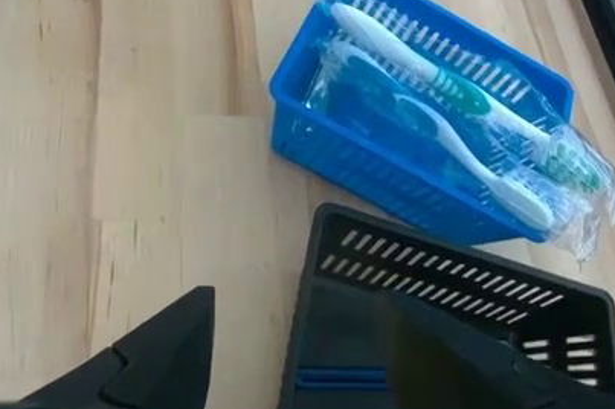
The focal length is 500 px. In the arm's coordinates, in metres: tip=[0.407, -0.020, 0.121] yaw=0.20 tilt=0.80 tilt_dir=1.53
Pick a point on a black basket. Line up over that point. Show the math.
Black basket: pixel (353, 325)
Spot straight below the gripper: (213, 373)
Error right in the image ≈ 0.070 m
Error up in the image ≈ 0.026 m
Image right, in the arm's axes = (cos(yaw), sin(yaw)) = (cos(0.20), sin(0.20)) = (0.980, 0.199)
Image up, in the arm's axes = (-sin(yaw), cos(yaw)) = (-0.199, 0.980)
Move = error right × image right + error up × image up = 0.070 × (0.980, 0.199) + 0.026 × (-0.199, 0.980) = (0.063, 0.039) m
New position = tip + move = (0.407, -0.020) + (0.063, 0.039) = (0.470, 0.019) m
Distance to move = √(0.063² + 0.039²) = 0.074 m
Lined up already (within 0.02 m)? 0.074 ≥ 0.02, so no
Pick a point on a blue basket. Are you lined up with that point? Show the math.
Blue basket: pixel (417, 142)
Spot straight below the gripper: (213, 373)
Error right in the image ≈ 0.101 m
Error up in the image ≈ 0.120 m
Image right, in the arm's axes = (cos(yaw), sin(yaw)) = (cos(0.20), sin(0.20)) = (0.980, 0.199)
Image up, in the arm's axes = (-sin(yaw), cos(yaw)) = (-0.199, 0.980)
Move = error right × image right + error up × image up = 0.101 × (0.980, 0.199) + 0.120 × (-0.199, 0.980) = (0.075, 0.138) m
New position = tip + move = (0.407, -0.020) + (0.075, 0.138) = (0.482, 0.118) m
Distance to move = √(0.075² + 0.138²) = 0.157 m
Lined up (within 0.02 m)? 0.157 ≥ 0.02, so no
